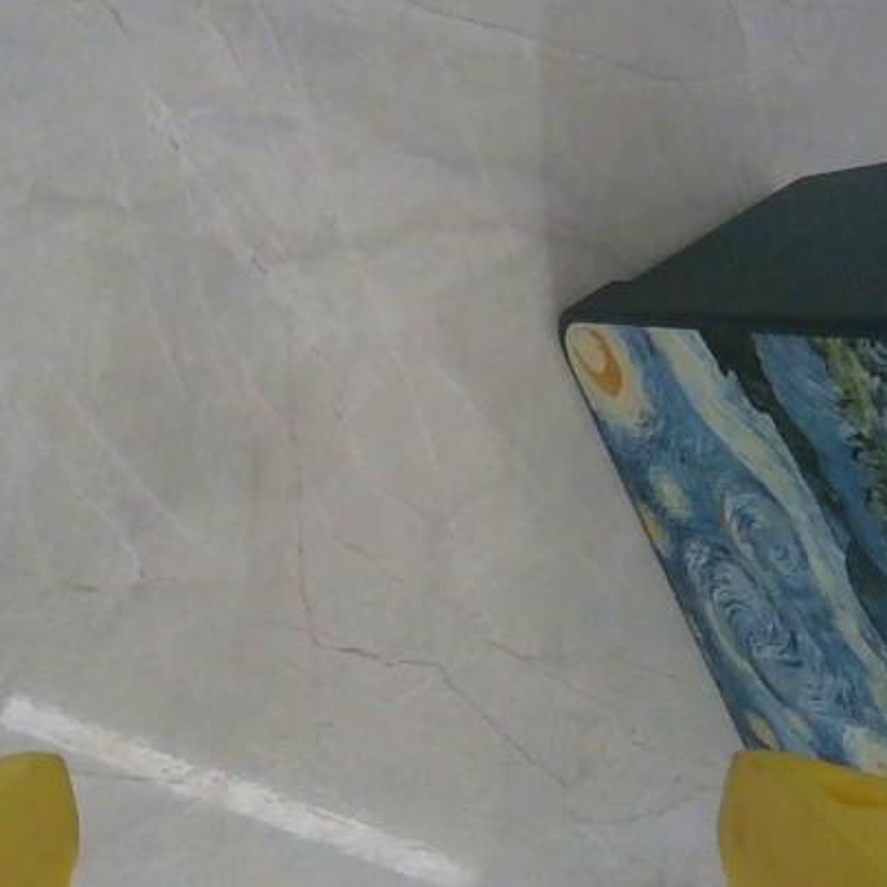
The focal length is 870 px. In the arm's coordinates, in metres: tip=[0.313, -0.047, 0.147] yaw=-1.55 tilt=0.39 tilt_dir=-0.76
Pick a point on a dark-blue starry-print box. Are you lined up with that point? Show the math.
Dark-blue starry-print box: pixel (846, 398)
Where the gripper would land: (248, 527)
Offset right in the image ≈ 0.083 m
Offset up in the image ≈ 0.038 m
Image right, in the arm's axes = (cos(yaw), sin(yaw)) = (cos(-1.55), sin(-1.55)) = (0.021, -1.000)
Image up, in the arm's axes = (-sin(yaw), cos(yaw)) = (1.000, 0.021)
Move = offset right · image right + offset up · image up = 0.083 · (0.021, -1.000) + 0.038 · (1.000, 0.021) = (0.040, -0.082) m
Goal = tip + move = (0.313, -0.047) + (0.040, -0.082) = (0.353, -0.129) m
Distance to move = √(0.040² + (-0.082)²) = 0.091 m
Lined up (within 0.02 m)? 0.091 ≥ 0.02, so no
